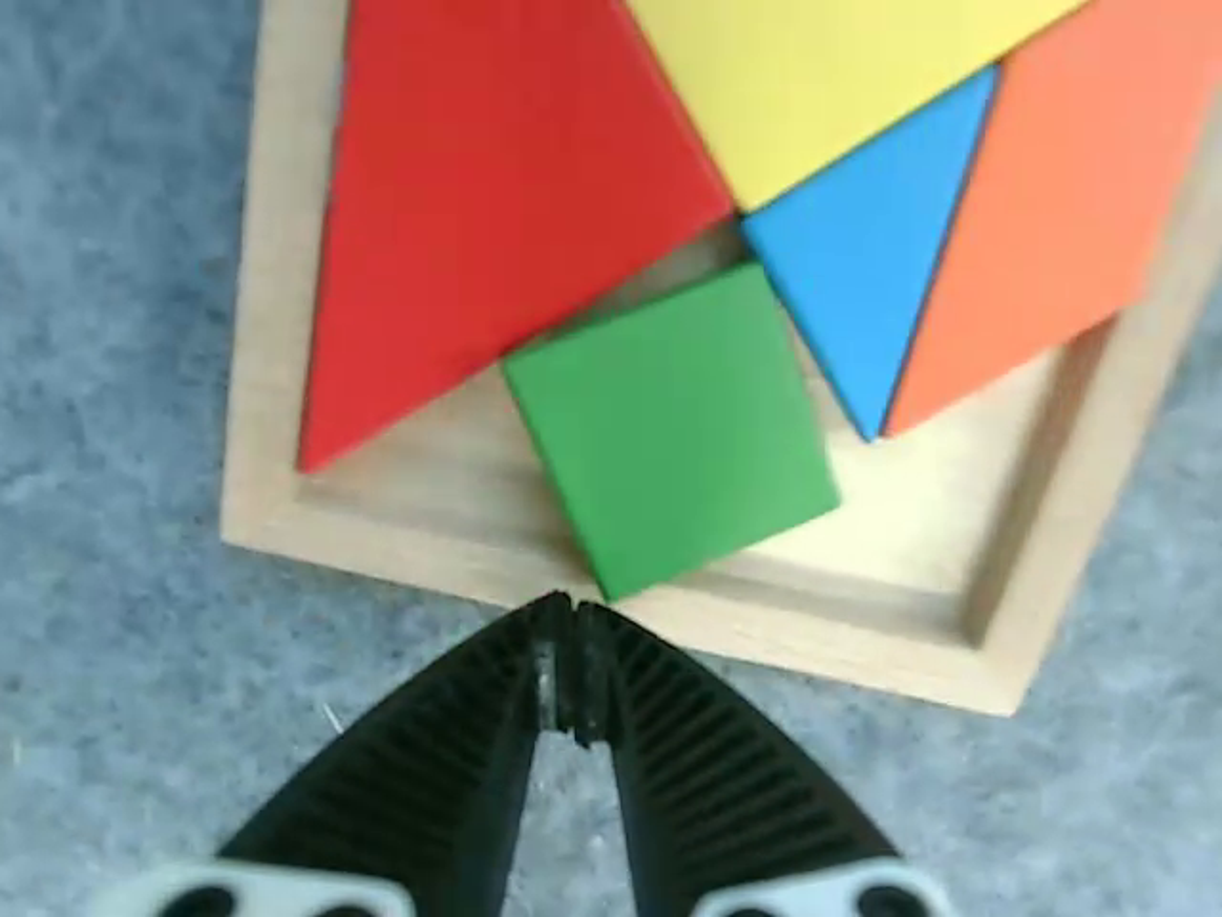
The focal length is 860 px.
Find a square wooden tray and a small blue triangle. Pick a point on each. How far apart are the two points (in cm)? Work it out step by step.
Square wooden tray: at (264, 409), depth ≈ 11.7 cm
Small blue triangle: at (869, 237), depth ≈ 10.6 cm
Difference across the image ≈ 8.1 cm
Depth difference = 11.7 − 10.6 = 1.1 cm
Total distance = √(difference across the image² + depth difference²) = √(8.1² + 1.1²) = 8.2 cm
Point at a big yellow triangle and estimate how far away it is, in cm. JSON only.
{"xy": [821, 65], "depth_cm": 10.0}
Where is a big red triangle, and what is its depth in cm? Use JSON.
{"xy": [480, 213], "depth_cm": 10.6}
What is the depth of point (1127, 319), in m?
0.111
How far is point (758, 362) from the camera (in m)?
0.110
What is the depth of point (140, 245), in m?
0.118
